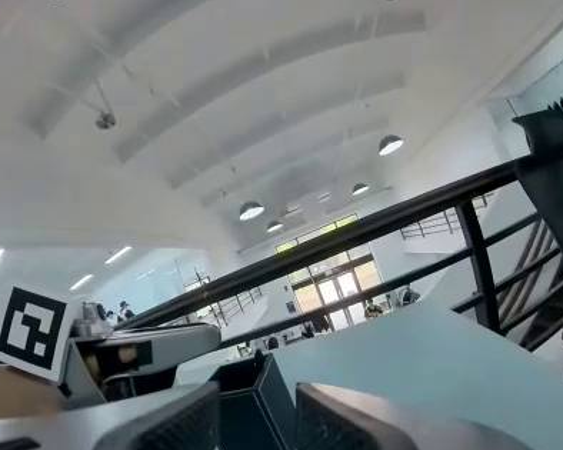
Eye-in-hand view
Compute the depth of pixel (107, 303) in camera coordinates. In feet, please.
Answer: About 16.8 ft.
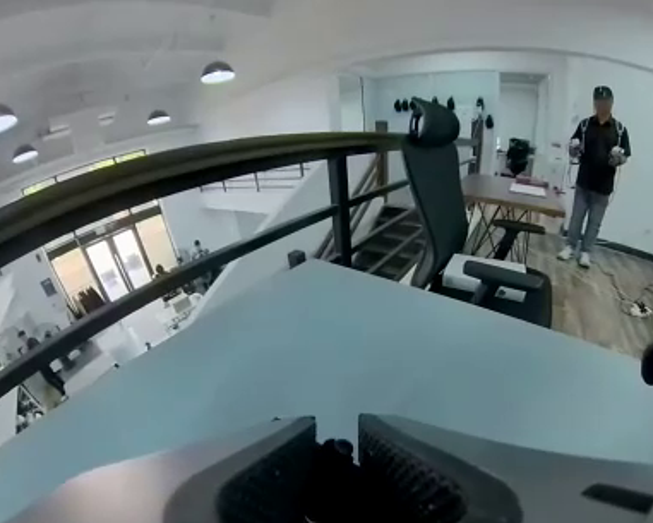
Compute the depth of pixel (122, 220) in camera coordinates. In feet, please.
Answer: About 20.1 ft.
